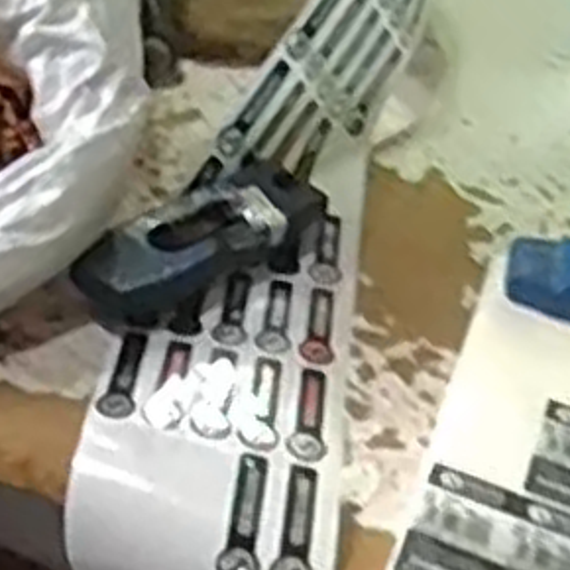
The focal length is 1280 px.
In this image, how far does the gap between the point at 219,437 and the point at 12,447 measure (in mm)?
80

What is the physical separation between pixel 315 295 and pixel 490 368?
3.32 inches

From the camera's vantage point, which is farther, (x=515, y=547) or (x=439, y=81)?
(x=439, y=81)

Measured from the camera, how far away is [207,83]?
74.0 cm

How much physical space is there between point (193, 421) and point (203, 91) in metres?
0.272

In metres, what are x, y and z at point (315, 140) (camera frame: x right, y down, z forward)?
(0.016, -0.075, 0.673)

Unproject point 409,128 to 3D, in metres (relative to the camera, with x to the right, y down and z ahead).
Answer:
(0.071, -0.089, 0.735)

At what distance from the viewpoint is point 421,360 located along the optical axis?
0.577 metres

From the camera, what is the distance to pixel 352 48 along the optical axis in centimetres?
66.7

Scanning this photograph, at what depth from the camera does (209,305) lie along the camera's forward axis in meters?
0.578

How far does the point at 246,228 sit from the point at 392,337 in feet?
0.268

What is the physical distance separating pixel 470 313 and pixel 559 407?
0.077m

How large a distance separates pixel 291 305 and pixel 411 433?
0.086 m

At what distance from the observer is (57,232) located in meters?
0.528

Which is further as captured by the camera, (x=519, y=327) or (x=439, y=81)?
(x=439, y=81)

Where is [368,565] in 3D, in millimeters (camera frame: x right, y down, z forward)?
(29, 99, 476)

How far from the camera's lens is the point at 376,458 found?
1.711 ft

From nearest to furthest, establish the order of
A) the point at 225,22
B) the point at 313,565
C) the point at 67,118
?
the point at 313,565
the point at 67,118
the point at 225,22

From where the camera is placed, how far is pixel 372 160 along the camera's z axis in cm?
69.9

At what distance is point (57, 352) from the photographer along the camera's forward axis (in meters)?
0.538

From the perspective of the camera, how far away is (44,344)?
1.771ft

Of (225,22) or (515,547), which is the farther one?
(225,22)

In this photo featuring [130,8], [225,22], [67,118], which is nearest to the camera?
[67,118]
